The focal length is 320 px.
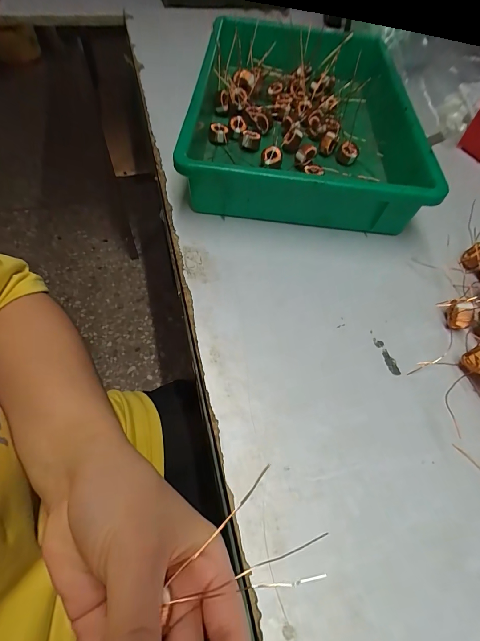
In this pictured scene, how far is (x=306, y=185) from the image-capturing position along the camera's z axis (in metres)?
0.28

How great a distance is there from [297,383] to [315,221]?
172mm

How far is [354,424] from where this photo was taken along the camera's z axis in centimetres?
22.9

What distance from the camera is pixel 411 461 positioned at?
220 mm

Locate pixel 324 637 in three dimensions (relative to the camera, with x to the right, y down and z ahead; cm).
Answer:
(4.5, 16.6, 16.9)

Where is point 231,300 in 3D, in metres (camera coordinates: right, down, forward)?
(-0.007, -0.017, 0.275)

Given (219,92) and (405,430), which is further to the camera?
(219,92)

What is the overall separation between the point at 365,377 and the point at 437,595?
0.432 feet

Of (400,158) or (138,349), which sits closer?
(400,158)

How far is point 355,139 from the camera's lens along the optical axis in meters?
0.39

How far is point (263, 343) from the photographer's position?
25.8 centimetres

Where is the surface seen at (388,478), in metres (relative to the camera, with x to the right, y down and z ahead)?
(0.098, 0.104, 0.213)

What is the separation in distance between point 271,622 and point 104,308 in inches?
41.74

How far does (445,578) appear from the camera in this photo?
186 millimetres

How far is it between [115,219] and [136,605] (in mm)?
1507

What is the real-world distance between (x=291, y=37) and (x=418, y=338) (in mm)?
470

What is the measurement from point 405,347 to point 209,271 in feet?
0.59

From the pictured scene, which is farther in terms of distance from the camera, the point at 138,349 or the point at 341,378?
the point at 138,349

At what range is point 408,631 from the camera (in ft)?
0.56

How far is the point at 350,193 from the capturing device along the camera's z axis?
0.919 ft

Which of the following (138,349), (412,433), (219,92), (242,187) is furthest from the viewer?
(138,349)

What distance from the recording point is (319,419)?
9.06 inches

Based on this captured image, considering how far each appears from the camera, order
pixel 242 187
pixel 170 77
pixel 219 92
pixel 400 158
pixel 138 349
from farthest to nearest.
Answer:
1. pixel 138 349
2. pixel 170 77
3. pixel 219 92
4. pixel 400 158
5. pixel 242 187
